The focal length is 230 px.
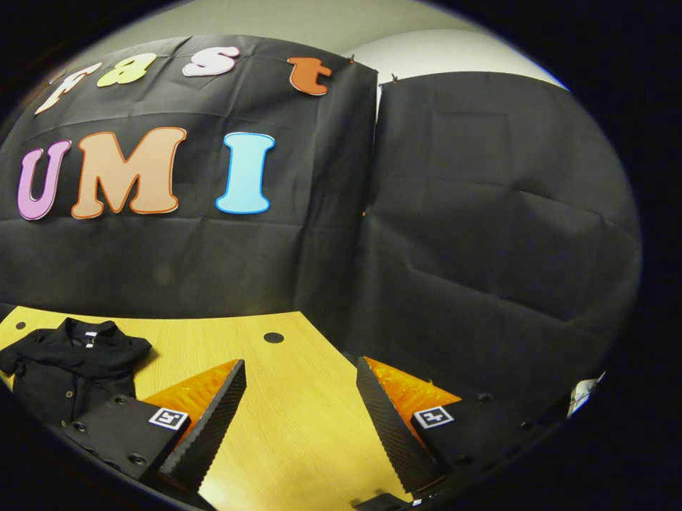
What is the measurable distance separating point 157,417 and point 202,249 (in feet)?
2.014

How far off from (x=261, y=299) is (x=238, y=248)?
19.5 centimetres

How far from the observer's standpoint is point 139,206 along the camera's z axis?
0.436 meters

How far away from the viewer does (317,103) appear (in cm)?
72.9

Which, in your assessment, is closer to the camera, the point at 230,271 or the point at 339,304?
the point at 230,271

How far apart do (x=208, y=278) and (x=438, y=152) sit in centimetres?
90.8

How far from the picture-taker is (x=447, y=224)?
719mm

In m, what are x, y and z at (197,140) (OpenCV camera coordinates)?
(-0.383, -0.391, 0.505)

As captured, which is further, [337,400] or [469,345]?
[469,345]

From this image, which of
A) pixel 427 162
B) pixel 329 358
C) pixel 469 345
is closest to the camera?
pixel 329 358

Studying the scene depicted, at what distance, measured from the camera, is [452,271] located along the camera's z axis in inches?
27.30

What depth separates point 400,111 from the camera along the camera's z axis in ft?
2.804

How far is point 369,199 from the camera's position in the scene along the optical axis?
3.205 feet

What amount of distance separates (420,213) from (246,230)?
0.585 meters

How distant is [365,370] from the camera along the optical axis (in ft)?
0.414

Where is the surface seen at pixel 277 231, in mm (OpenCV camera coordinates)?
(-189, -85, 690)

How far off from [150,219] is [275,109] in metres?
0.566

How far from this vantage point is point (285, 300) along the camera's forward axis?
2.426 ft

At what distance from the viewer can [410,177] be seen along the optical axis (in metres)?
0.833

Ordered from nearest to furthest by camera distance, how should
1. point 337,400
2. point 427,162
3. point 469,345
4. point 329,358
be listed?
1. point 337,400
2. point 329,358
3. point 469,345
4. point 427,162

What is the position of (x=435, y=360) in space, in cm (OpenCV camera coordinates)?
(34.1, 38.4, 68.0)

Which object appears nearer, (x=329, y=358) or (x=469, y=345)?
(x=329, y=358)

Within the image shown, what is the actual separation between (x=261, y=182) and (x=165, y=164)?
29.3cm
